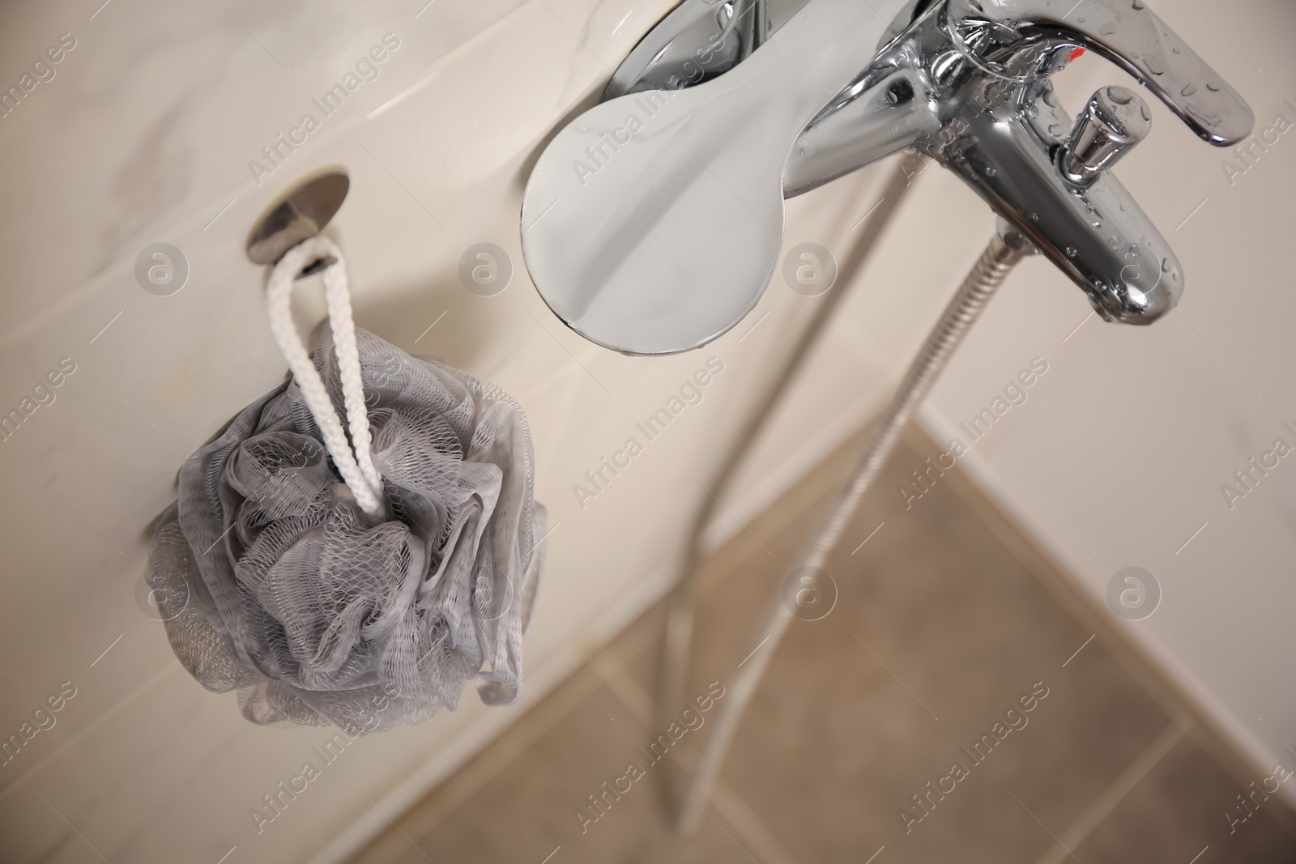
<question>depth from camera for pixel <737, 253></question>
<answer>around 34 cm</answer>
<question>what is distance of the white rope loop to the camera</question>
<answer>around 29 cm</answer>
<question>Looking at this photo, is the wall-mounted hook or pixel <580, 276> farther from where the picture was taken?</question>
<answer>pixel <580, 276></answer>
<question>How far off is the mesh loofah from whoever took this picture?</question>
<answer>around 31 cm</answer>
